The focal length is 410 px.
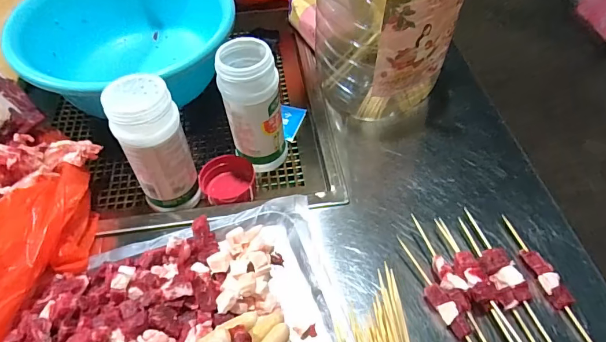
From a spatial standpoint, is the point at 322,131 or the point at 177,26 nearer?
the point at 322,131

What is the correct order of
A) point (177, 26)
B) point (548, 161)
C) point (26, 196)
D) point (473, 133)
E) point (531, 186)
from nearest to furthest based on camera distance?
point (26, 196) < point (531, 186) < point (473, 133) < point (177, 26) < point (548, 161)

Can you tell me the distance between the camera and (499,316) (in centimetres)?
37.7

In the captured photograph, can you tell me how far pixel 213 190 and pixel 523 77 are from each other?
116.7 cm

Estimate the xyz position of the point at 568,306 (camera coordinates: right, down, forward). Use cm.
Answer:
(24.7, 12.6, 37.8)

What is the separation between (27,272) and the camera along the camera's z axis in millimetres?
360

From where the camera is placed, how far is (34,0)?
56.6cm

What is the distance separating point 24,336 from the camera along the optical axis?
33.7cm

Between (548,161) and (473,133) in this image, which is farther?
(548,161)

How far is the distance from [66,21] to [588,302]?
74.7 cm

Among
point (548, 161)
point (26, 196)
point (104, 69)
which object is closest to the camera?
point (26, 196)

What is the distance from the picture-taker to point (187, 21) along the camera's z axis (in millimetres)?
696

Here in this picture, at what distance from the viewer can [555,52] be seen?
140.2 centimetres

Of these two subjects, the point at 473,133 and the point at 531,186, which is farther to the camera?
the point at 473,133

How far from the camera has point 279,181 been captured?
0.506 m

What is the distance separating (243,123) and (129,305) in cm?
21.2

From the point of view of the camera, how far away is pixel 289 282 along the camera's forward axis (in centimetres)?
40.5

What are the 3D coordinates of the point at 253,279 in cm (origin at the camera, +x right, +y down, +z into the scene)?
(-4.5, 9.8, 36.7)

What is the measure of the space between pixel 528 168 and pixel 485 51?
3.871 feet

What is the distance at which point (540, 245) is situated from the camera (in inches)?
16.74

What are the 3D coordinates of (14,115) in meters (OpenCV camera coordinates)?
(-0.323, -0.062, 0.454)

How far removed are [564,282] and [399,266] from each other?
0.160 meters

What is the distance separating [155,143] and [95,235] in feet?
0.435
